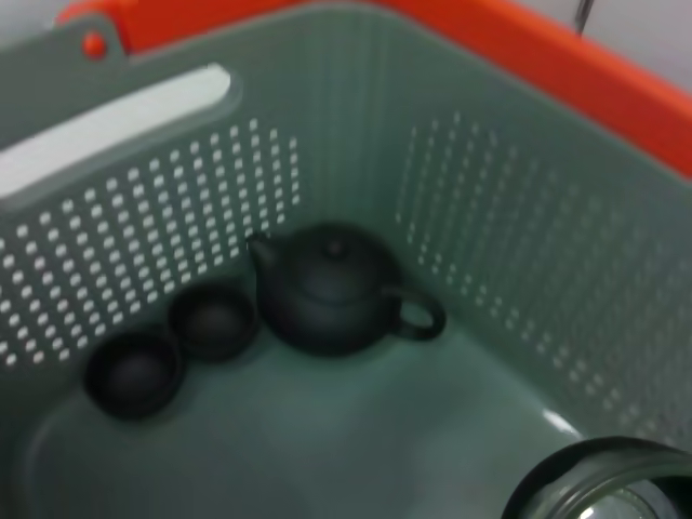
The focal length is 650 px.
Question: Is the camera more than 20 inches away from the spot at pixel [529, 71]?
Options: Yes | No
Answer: No

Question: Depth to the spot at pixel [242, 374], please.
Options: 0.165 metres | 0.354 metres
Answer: 0.354 metres

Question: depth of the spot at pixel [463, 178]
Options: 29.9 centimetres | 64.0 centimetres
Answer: 29.9 centimetres

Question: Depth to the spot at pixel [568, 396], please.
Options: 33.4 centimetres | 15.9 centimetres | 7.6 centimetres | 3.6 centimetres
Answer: 33.4 centimetres

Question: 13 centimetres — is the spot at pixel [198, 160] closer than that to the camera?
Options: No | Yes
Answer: No

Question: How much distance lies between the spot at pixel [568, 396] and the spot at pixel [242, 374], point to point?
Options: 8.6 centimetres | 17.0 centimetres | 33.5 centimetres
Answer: 17.0 centimetres

